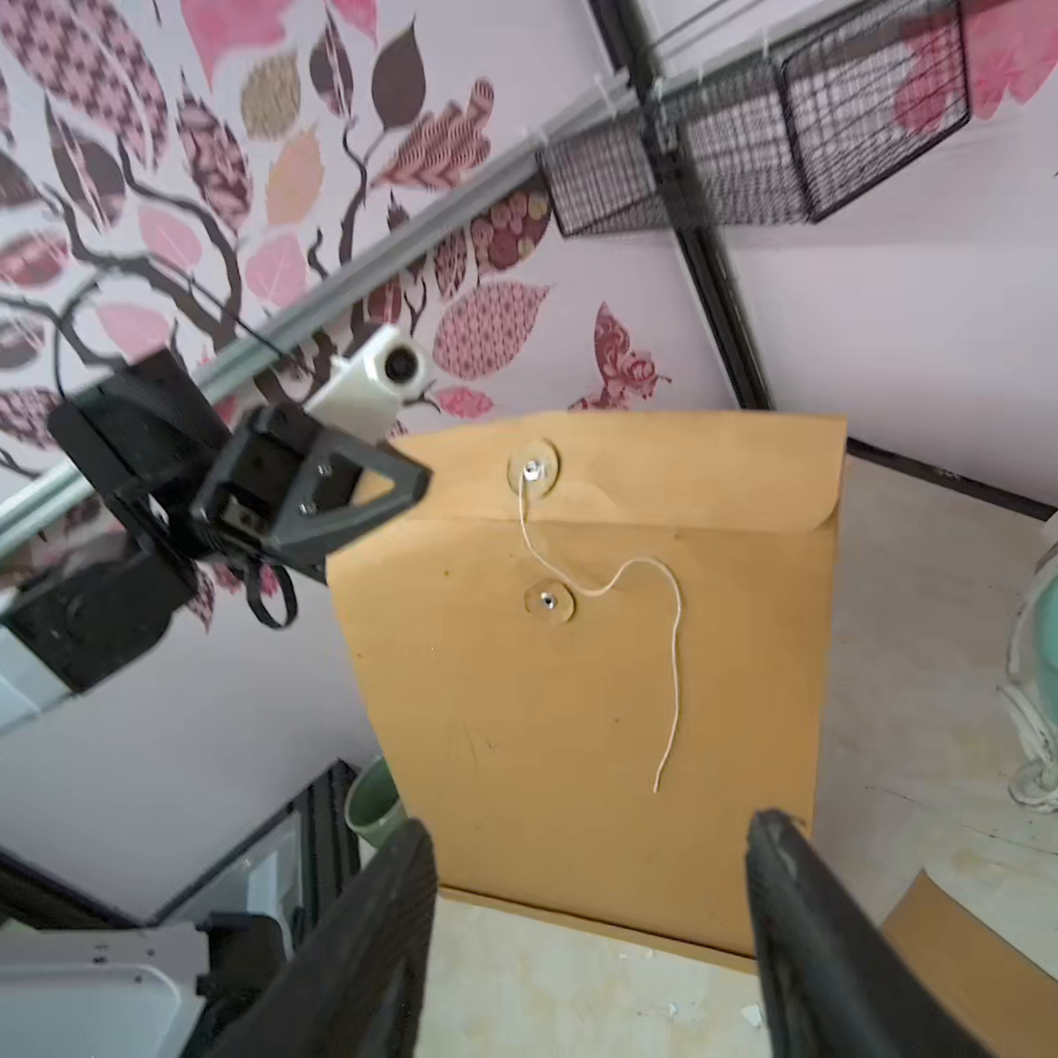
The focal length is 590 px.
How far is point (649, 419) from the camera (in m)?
0.23
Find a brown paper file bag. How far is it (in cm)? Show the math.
Position in the image: (516, 703)
Edges: (351, 650), (824, 688)
Apparent size = sqrt((824 - 351)**2 + (688 - 650)**2) = 475 px
Actual size ~ 22.2 cm
Depth = focal length * actual size / apparent size = 590 * 22.2 / 475 = 27.6 cm
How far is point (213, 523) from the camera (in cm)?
27.9
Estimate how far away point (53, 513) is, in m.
0.55
